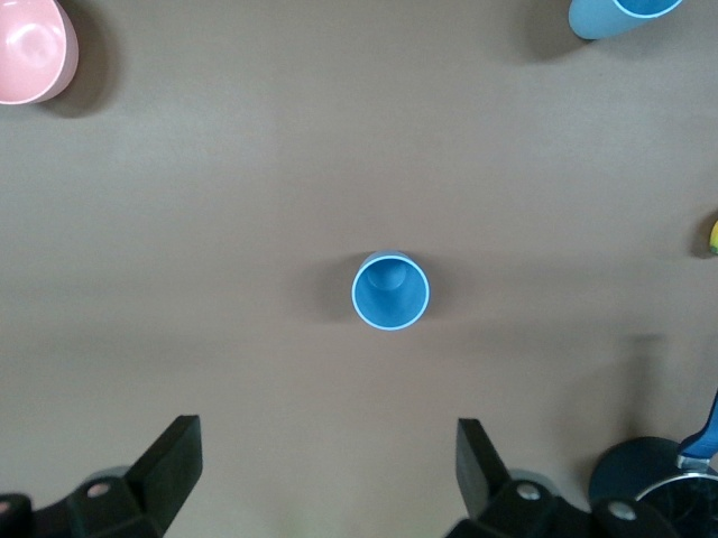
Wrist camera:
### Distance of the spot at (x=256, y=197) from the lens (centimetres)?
52.7 centimetres

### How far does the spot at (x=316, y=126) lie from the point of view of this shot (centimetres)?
50.8 centimetres

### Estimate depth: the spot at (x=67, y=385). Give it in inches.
23.1 inches

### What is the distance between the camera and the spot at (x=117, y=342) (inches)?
22.5 inches

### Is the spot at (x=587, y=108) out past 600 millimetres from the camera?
no

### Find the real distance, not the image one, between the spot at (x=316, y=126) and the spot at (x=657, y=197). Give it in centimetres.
41.9 centimetres

